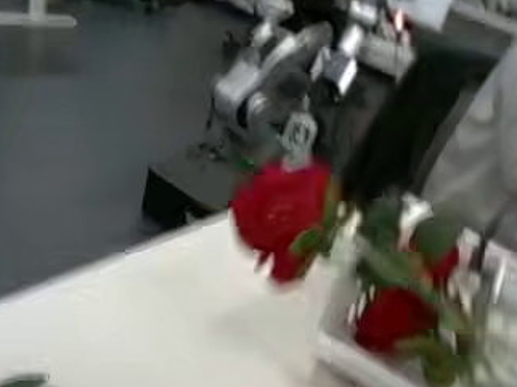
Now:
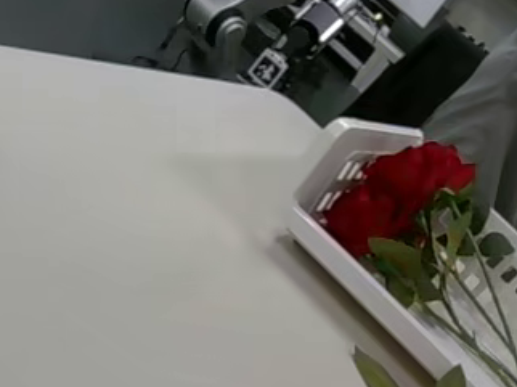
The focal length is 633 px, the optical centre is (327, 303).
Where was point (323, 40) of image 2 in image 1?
[343, 87]
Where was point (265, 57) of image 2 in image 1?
[294, 122]
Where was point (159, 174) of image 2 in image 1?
[201, 347]
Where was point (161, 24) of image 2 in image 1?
[202, 104]
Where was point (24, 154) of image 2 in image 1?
[89, 386]
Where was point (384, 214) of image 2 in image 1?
[405, 311]
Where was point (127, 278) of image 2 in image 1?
out of view
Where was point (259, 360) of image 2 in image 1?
out of view
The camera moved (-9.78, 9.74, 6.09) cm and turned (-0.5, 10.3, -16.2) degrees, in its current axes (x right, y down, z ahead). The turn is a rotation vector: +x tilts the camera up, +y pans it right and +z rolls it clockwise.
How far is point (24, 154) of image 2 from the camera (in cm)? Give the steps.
Match in image 1: (89, 386)
Lens distortion: small
Corrected for the turn = (89, 386) rotated by (0.5, -10.3, 16.2) degrees = (-65, 295)
Shift in y = 295 − 154 = 141 px
Pixels from centre = 295 − 303 = -8 px
Depth = (focal length × move down − pixels from centre × move ahead) ÷ shift = (633 × 9.74 − (-8) × 6.09) ÷ 141 = (6165.42 − (-48.72)) ÷ 141 = 6214.14 ÷ 141 = 44.1 cm
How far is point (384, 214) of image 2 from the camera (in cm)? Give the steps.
Match in image 1: (405, 311)
Lens distortion: small
Corrected for the turn = (405, 311) rotated by (0.5, -10.3, 16.2) degrees = (288, 311)
Shift in y = 311 − 214 = 97 px
Pixels from centre = 311 − 303 = 8 px
Depth = (focal length × move down − pixels from centre × move ahead) ÷ shift = (633 × 9.74 − 8 × 6.09) ÷ 97 = (6165.42 − 48.72) ÷ 97 = 6116.7 ÷ 97 = 63.1 cm
